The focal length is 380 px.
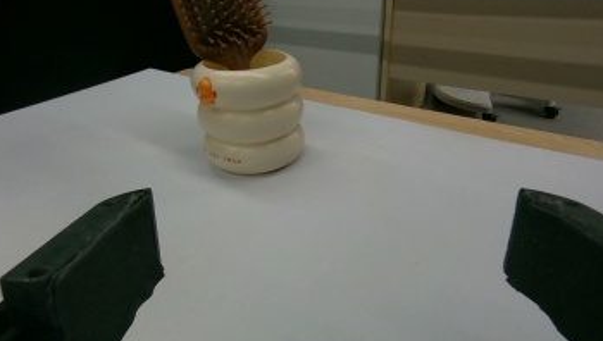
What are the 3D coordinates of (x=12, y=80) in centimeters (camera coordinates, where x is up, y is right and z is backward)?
(20.7, -65.9, -84.6)

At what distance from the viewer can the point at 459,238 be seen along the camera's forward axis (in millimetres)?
271

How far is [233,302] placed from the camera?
0.752ft

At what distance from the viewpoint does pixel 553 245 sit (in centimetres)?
7.9

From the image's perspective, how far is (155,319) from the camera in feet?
0.722

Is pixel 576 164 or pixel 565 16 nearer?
pixel 576 164

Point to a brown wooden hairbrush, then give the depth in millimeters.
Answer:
[216, 14], 333 millimeters

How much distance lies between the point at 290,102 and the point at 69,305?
0.975ft

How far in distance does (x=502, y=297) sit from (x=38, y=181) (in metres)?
0.409

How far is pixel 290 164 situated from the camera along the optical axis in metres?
0.374

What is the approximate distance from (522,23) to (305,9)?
823mm

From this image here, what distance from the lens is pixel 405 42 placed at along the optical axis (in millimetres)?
1458

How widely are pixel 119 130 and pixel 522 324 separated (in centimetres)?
45.6

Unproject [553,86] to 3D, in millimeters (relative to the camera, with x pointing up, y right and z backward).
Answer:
(276, 834, -1245)

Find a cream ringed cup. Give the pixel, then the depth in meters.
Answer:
(250,112), 0.327 meters

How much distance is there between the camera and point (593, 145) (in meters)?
0.419

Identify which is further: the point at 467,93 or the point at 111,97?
the point at 467,93

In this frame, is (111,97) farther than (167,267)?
Yes

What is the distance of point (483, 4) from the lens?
1246 mm
